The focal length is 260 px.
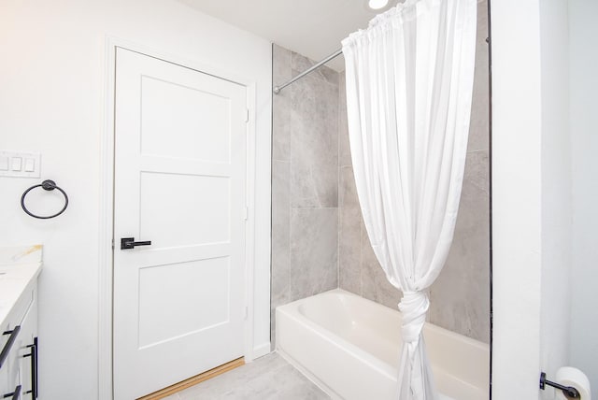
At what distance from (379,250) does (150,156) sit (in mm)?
1433

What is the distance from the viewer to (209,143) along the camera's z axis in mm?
1817

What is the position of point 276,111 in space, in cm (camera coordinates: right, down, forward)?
(-19, -73, 213)

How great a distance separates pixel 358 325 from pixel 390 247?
143cm

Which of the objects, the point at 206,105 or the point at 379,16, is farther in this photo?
the point at 206,105

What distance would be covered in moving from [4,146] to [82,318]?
0.93 metres

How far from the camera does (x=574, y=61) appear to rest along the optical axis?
47.5 inches

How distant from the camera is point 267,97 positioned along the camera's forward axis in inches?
82.3

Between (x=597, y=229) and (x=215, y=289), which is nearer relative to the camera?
(x=597, y=229)

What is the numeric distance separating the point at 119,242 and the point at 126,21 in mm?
1285

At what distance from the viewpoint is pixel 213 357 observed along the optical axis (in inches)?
71.8

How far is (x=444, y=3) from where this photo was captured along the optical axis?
1.01 meters

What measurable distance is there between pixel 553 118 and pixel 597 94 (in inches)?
24.3

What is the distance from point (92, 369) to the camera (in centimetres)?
140

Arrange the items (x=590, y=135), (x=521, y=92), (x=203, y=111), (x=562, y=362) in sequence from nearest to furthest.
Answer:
(x=521, y=92) → (x=562, y=362) → (x=590, y=135) → (x=203, y=111)

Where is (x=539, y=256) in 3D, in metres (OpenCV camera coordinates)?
(0.65, 0.15, 0.70)

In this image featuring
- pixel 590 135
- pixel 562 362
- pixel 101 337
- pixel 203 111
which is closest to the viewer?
pixel 562 362

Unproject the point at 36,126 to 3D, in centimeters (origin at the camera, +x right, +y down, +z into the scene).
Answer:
(-131, -37, 129)

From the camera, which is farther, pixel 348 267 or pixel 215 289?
pixel 348 267

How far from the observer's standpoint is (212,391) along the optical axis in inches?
64.8

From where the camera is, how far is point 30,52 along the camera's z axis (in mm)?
1273

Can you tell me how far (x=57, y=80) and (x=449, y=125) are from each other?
1.88 meters

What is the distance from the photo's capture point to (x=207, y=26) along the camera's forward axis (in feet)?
5.87
